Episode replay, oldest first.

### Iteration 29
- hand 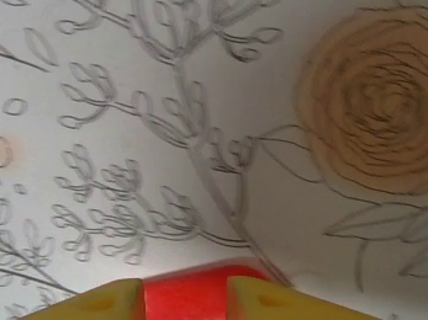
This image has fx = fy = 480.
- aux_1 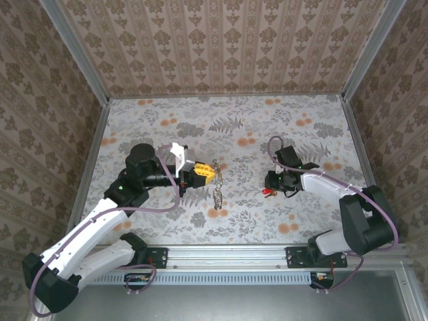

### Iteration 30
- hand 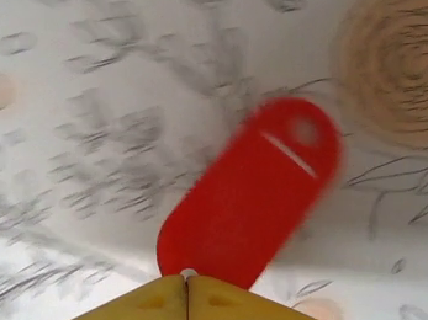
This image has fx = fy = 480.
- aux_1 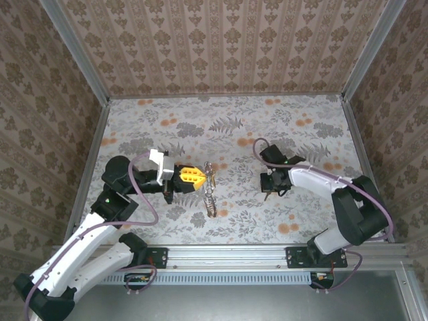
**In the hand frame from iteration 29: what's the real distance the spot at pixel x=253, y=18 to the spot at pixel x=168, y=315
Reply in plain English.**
About 2.9 in apart.

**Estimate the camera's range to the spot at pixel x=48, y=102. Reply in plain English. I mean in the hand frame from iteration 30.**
That's 4.2 in.

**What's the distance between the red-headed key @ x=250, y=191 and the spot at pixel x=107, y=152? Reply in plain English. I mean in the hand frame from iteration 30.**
roughly 1.3 in

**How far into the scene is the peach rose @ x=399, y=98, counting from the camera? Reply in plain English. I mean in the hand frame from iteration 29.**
Looks like 3.9 in.

